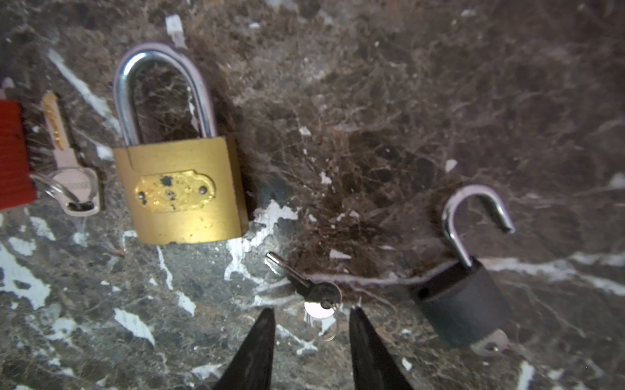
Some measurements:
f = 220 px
- Always grabbing the rightmost remaining item in view, which of the key near (75,176) or the dark padlock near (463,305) gets picked second?
- The key
- If the box drawn around the dark padlock is expanded until it covers the key near (75,176) too, which vertical edge of the box stays where it was, the left or right one?
- Right
- With y measured downward from the top of the image, whose center has the higher y number, the dark padlock or the key near (75,176)?
- The dark padlock
